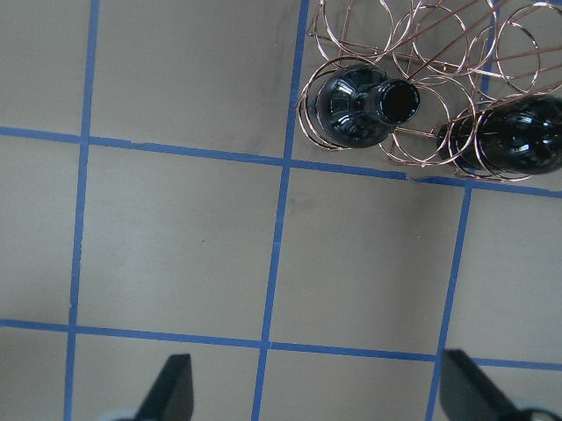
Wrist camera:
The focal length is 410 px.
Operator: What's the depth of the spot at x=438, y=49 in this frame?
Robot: 19.5 in or so.
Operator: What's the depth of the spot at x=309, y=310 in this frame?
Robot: 20.8 in or so.
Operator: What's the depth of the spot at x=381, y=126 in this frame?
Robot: 13.2 in or so.
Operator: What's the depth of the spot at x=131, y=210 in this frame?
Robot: 19.6 in or so.
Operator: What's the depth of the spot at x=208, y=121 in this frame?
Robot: 19.3 in or so.
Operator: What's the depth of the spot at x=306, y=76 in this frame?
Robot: 19.2 in or so.
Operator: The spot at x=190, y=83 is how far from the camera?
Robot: Roughly 19.0 in from the viewpoint.
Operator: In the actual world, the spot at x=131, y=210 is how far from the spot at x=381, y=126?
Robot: ~12.6 in
